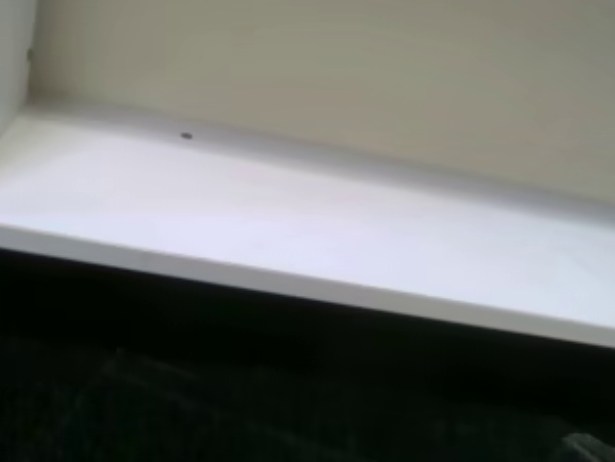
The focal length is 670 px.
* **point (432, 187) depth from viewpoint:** 48.6cm.
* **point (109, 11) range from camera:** 43.3cm.
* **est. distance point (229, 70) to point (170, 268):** 20.8cm.
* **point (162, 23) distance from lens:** 44.3cm.
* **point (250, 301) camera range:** 45.2cm.
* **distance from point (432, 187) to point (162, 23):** 21.8cm.
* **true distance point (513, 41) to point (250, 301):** 26.3cm.
